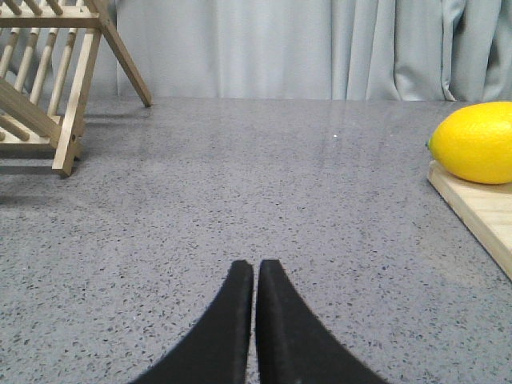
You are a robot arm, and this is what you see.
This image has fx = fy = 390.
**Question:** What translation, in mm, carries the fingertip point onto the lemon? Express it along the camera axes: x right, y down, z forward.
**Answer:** [166, -58, 190]

